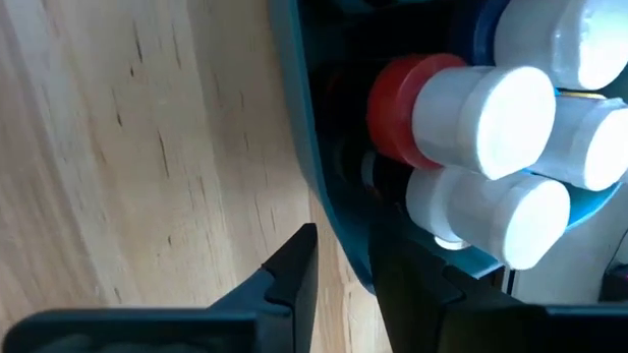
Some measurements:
the spot at (x=24, y=39) range from camera ... 11.0 centimetres.
depth of the spot at (x=152, y=60) ... 12.7 centimetres.
range to the spot at (x=114, y=89) ... 12.4 centimetres.
distance from camera to the spot at (x=477, y=75) ... 7.4 centimetres.
the spot at (x=334, y=266) or the spot at (x=407, y=197) in front ... The spot at (x=407, y=197).
the spot at (x=243, y=129) depth estimate ... 15.0 centimetres.
